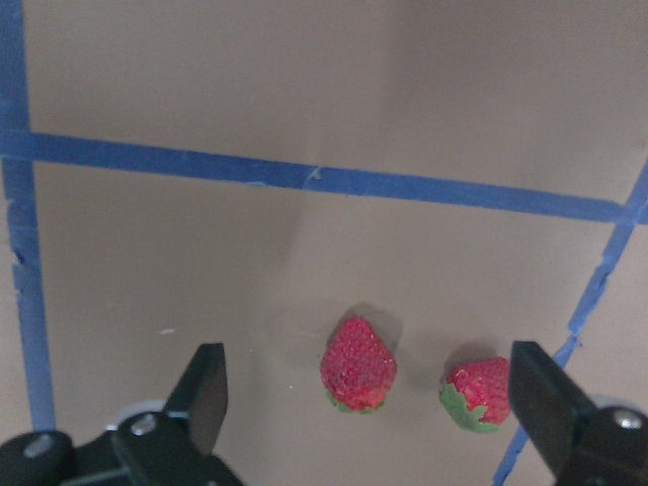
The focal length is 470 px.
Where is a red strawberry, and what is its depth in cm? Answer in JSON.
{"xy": [358, 365], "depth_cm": 18.8}
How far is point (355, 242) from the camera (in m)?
0.19
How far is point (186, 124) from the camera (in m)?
0.16
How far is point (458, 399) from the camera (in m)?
0.21
